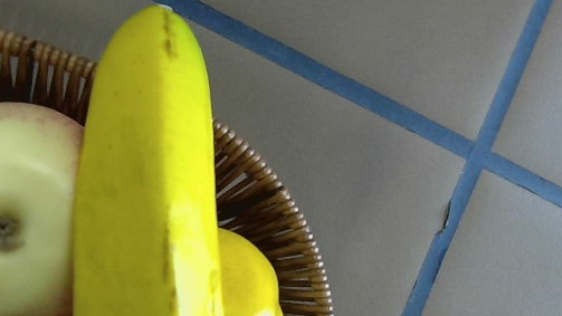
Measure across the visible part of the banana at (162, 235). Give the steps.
Physical span ≈ 4.2 cm
Opposite edges: (74, 245), (217, 230)
Apparent span = √((217 − 74)² + (245 − 230)²) = 144 px
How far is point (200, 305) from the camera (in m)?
0.141
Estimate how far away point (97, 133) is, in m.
0.154
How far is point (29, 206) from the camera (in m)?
0.157
